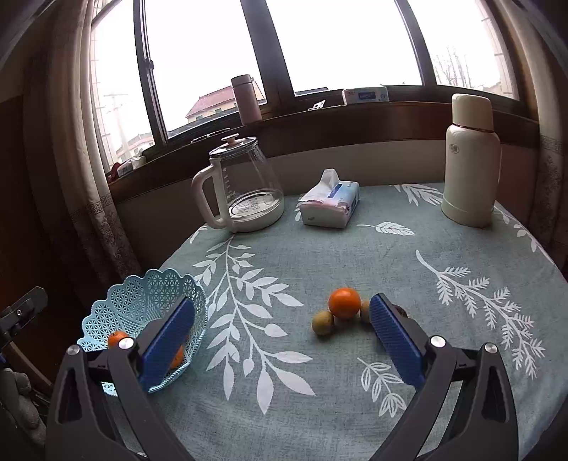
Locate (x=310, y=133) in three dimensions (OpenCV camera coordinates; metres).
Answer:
(0.080, -0.283, 0.566)

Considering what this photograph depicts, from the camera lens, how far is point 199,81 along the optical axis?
665 mm

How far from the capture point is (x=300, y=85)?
634 mm

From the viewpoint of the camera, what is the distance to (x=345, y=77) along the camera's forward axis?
588 millimetres

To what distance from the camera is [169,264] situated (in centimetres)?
40.9

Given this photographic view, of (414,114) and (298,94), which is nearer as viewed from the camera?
(414,114)

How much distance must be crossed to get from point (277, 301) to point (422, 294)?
0.635ft

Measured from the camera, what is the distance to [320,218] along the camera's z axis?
418 millimetres

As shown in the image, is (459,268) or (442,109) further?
(442,109)

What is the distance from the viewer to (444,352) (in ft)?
0.175

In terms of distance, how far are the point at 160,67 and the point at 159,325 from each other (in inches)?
41.82

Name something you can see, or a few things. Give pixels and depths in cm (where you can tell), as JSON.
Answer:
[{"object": "small yellowish fruit", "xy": [322, 322], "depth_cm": 22.1}, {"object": "glass kettle", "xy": [245, 187]}, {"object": "counter", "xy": [355, 255], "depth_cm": 32.2}, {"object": "cream flask", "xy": [468, 163]}, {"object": "orange", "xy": [343, 303], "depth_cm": 22.6}, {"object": "tissue pack", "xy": [328, 204], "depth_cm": 39.8}]

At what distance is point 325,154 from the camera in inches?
23.05

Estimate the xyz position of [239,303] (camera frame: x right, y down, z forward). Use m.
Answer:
(-0.061, 0.099, 0.297)

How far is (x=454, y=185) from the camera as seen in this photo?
315 mm

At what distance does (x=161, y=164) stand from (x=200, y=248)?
470 mm

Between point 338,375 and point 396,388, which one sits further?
point 338,375

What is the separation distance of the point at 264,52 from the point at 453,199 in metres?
0.733
